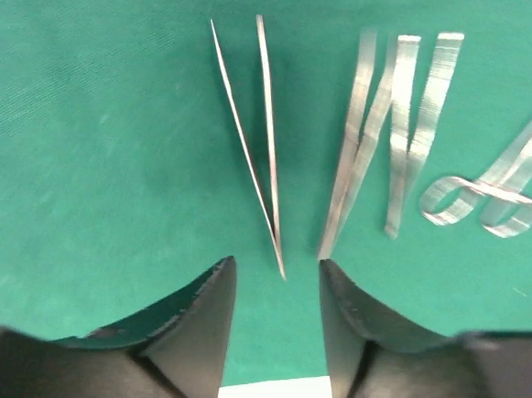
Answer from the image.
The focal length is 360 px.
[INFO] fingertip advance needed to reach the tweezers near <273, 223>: 3.3 cm
